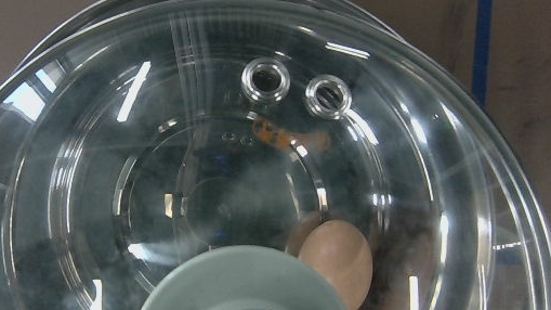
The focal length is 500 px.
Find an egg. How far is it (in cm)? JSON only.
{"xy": [336, 247], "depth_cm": 24.3}
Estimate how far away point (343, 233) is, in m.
0.239
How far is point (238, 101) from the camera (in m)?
0.219
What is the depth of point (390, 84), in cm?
19.2
